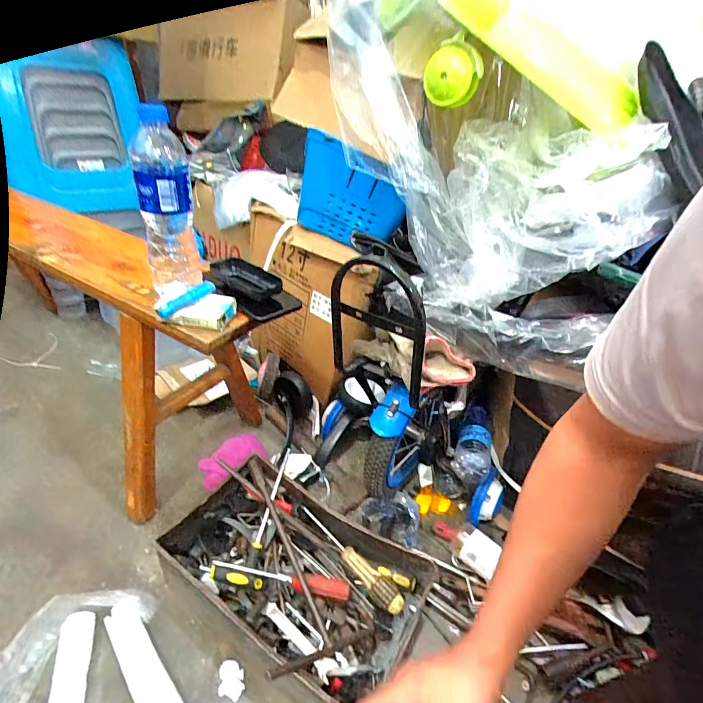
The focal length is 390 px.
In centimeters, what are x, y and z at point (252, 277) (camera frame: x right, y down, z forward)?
(-14.5, -10.8, 57.3)

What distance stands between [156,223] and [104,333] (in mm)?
762

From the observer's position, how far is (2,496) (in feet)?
2.29

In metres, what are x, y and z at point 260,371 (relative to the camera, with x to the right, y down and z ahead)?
(-0.221, 0.048, 0.958)

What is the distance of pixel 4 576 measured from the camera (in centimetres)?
59.7

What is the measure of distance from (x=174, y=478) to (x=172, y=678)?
32.8 cm

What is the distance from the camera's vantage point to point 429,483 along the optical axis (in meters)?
0.81

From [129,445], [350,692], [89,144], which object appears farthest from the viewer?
[89,144]

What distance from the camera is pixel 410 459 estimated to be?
2.415 feet

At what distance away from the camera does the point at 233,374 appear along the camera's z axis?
2.546ft

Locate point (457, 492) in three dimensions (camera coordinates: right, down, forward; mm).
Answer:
(208, 276, 768)

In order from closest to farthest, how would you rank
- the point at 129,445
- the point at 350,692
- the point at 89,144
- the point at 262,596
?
the point at 350,692, the point at 262,596, the point at 129,445, the point at 89,144

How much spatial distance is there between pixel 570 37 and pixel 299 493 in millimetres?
866

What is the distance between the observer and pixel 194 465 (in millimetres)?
782

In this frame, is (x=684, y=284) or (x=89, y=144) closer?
(x=684, y=284)

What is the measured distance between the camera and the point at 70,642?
0.53m

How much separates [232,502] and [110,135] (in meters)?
0.96

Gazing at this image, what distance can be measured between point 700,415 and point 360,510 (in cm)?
57.6

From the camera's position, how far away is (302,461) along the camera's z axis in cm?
80.6

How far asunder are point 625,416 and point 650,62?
1.716ft

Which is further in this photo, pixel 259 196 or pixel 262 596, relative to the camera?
pixel 259 196

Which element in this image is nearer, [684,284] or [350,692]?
[684,284]

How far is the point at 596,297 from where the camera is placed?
59.6 centimetres
